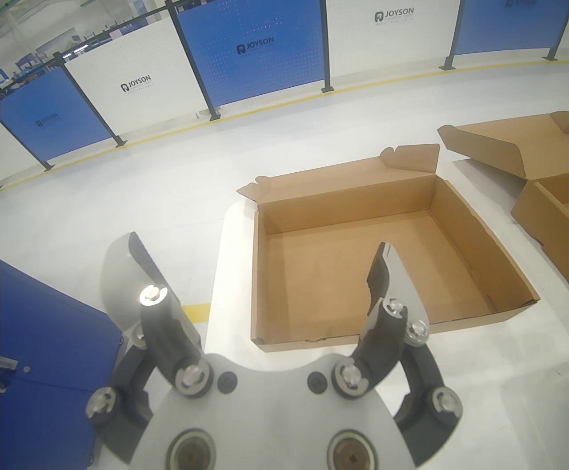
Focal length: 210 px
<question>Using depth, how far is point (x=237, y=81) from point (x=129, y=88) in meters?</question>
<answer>1.36 m</answer>
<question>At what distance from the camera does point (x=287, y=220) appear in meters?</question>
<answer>0.40 m</answer>
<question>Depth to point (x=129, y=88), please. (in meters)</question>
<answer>2.52 m</answer>
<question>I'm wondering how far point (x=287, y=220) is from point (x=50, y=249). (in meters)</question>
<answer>2.53 m</answer>
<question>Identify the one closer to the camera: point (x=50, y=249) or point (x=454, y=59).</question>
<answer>point (x=50, y=249)</answer>
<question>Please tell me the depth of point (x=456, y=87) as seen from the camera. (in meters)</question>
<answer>2.09 m</answer>
